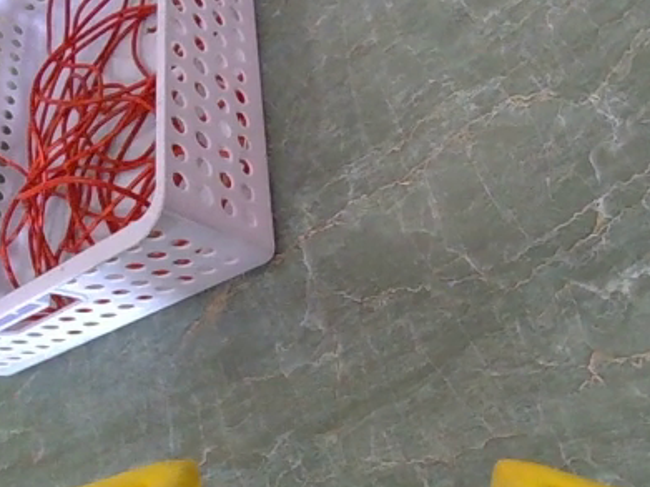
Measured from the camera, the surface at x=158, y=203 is 25.5 cm away.
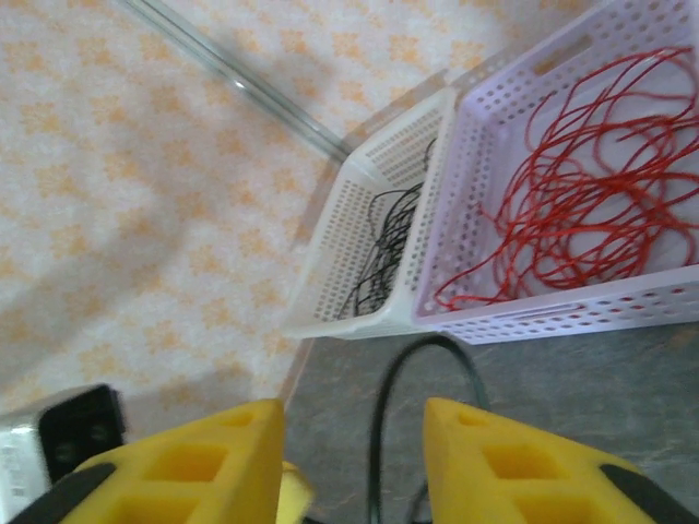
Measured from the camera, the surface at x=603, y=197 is 40.0 cm away.
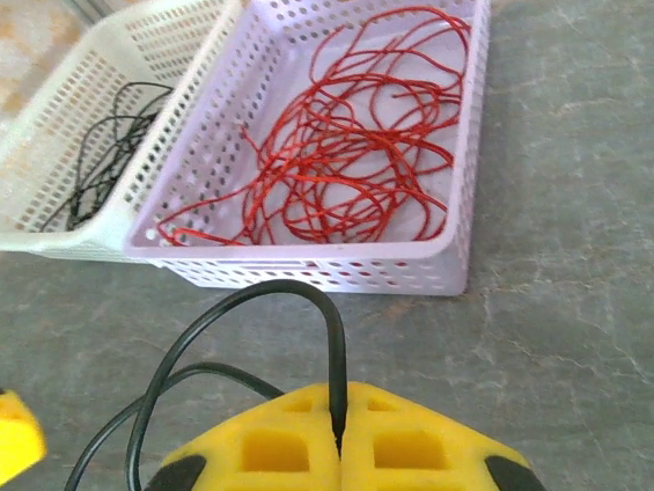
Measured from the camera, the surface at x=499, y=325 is 28.1 cm away.
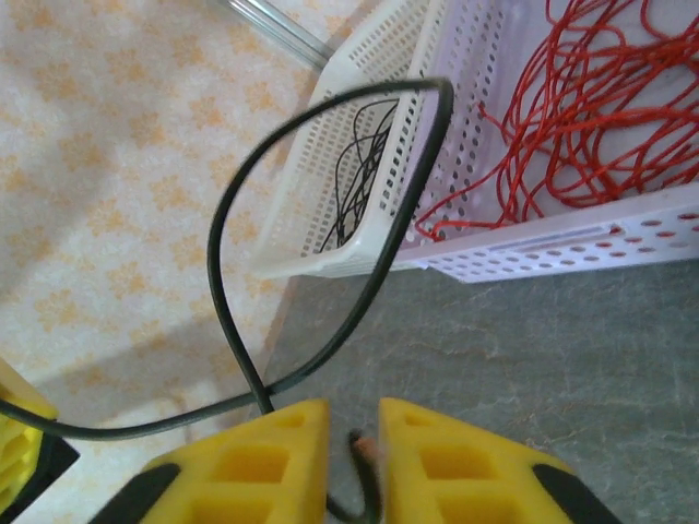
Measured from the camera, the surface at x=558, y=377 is 26.4 cm away.
